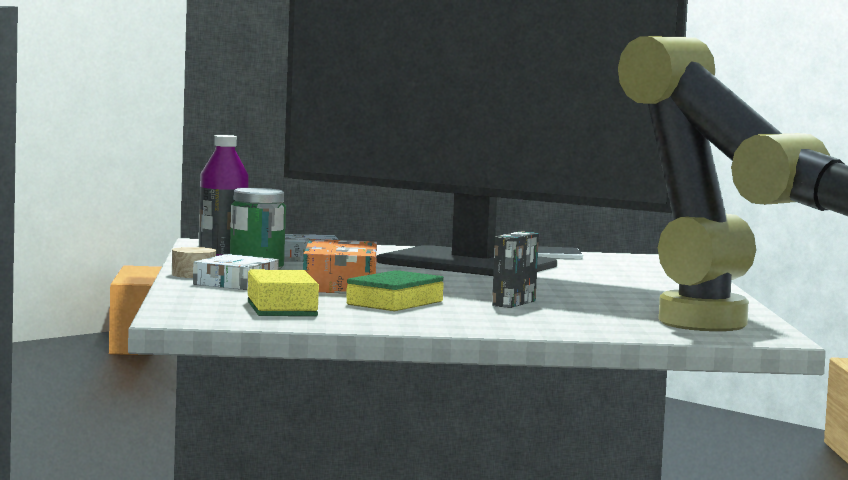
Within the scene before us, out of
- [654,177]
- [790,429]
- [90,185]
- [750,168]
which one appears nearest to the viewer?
[750,168]

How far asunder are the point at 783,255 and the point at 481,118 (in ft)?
8.989

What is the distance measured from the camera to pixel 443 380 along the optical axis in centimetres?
334.6

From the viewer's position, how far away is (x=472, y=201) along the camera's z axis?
2.885 meters

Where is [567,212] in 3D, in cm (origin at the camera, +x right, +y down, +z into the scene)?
(23.1, -4.4, 332.3)

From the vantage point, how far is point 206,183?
2775 mm

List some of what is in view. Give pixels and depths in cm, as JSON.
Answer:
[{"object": "sponge", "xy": [282, 293], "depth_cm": 237.6}, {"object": "jar", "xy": [258, 223], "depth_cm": 271.8}]

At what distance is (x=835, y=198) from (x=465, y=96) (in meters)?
0.716

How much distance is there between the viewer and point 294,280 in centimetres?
239.7

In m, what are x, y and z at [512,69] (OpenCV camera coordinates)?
(0.121, -0.234, 2.828)

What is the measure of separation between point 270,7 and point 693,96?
1.037 metres

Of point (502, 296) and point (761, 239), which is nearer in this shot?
point (502, 296)

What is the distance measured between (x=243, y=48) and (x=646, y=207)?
0.814 meters

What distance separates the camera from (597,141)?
2.781 m

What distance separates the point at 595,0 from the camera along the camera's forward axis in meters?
2.764

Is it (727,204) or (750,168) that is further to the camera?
(727,204)

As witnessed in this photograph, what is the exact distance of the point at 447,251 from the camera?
2.944 m

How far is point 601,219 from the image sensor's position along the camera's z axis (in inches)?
130.98
